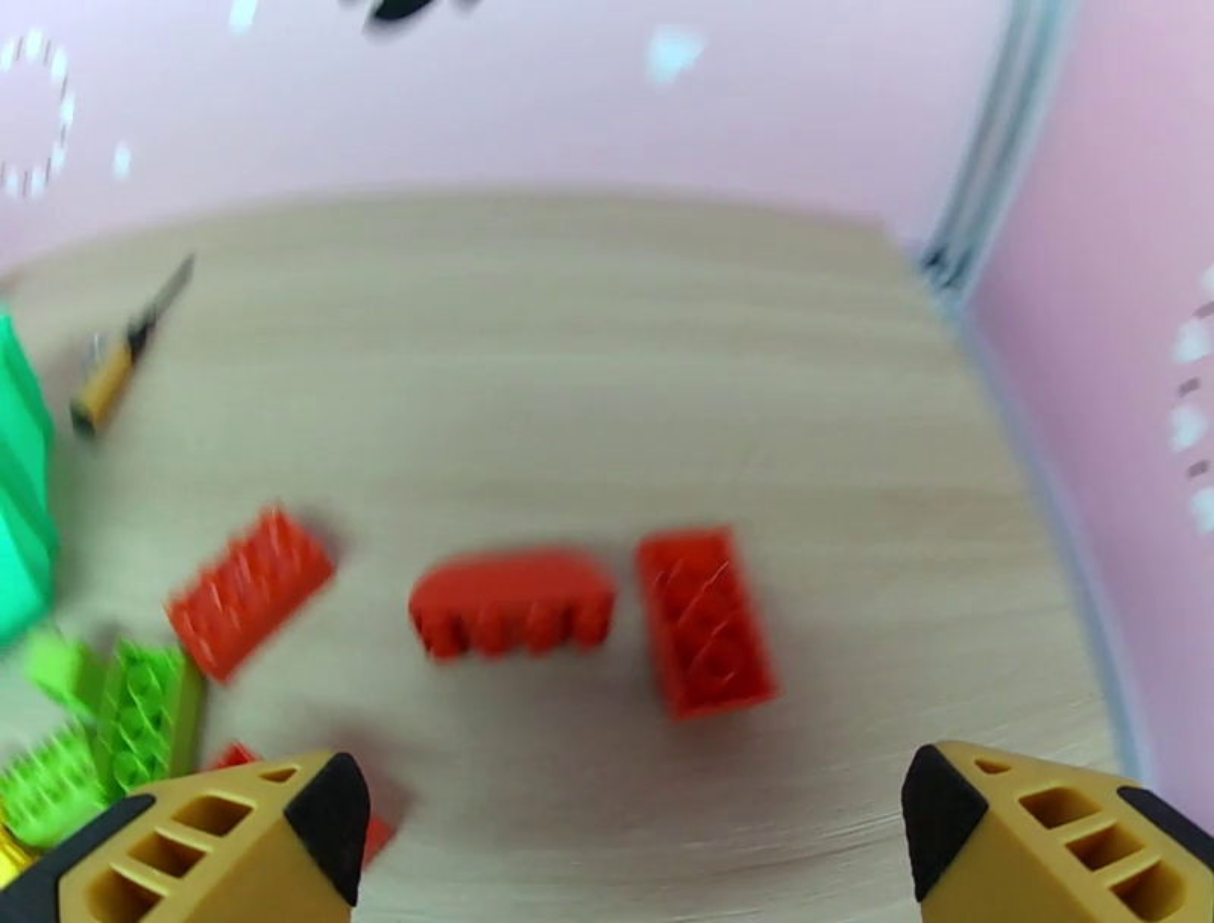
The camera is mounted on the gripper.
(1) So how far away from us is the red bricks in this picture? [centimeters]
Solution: About 18.5 centimetres.
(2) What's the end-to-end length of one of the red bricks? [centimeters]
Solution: About 6.2 centimetres.
